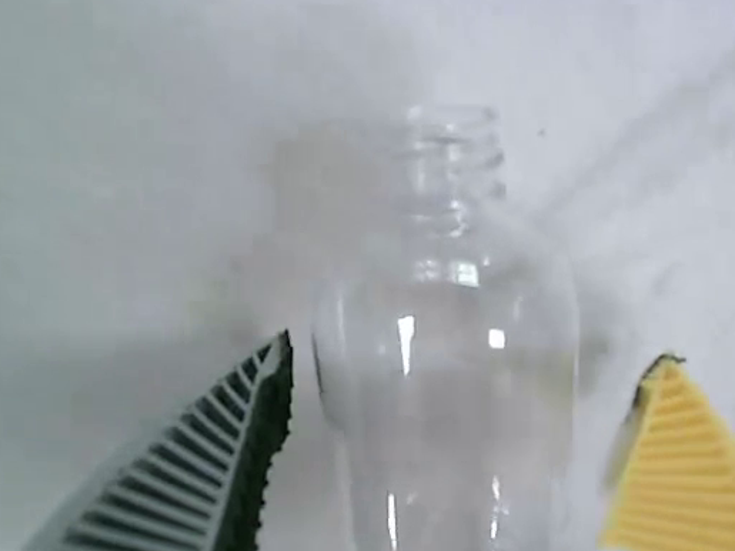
(1) Please tell me the depth of the spot at <628, 32> as seen from the camera. Report lengths in mm. Roughly is fine. Tell me briefly.
Solution: Estimated at 110 mm.
(2) Let me know the depth of the spot at <391, 388>. Report lengths in mm. Roughly is fine. Tell me briefly.
Solution: Looks like 124 mm.
(3) Can you tell how far the open-necked bottle at <458, 256> is from the camera? Report lengths in mm. Roughly is fine. Tell me briefly.
Solution: Somewhere near 117 mm.
(4) i need the depth for the white table at <59, 129>
Report lengths in mm. Roughly is fine. Tell me briefly.
Solution: Around 117 mm.
